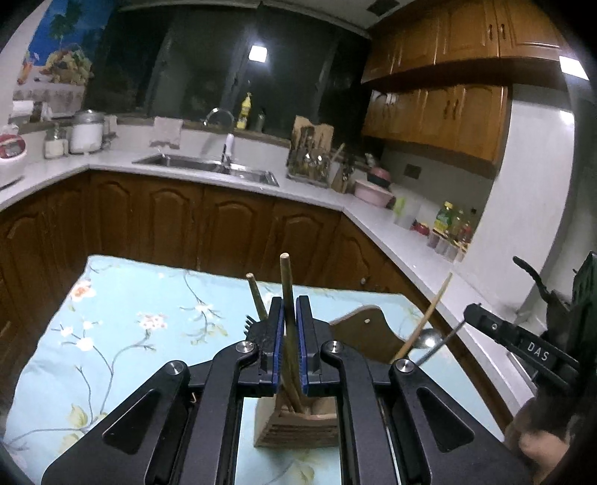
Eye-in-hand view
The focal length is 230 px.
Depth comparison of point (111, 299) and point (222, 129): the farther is point (222, 129).
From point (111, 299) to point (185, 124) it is 1.44 m.
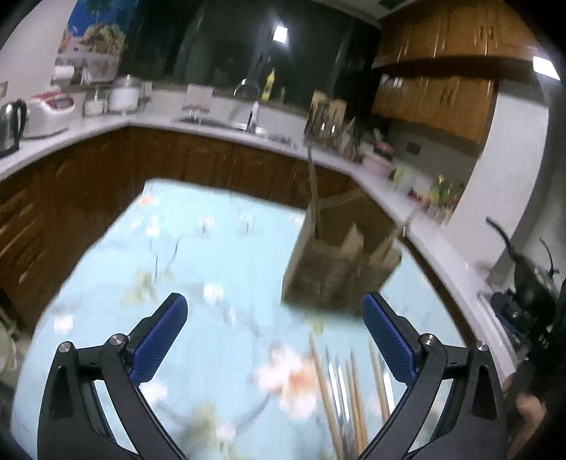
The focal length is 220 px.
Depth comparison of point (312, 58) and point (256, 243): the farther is point (312, 58).
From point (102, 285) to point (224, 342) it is 0.19 m.
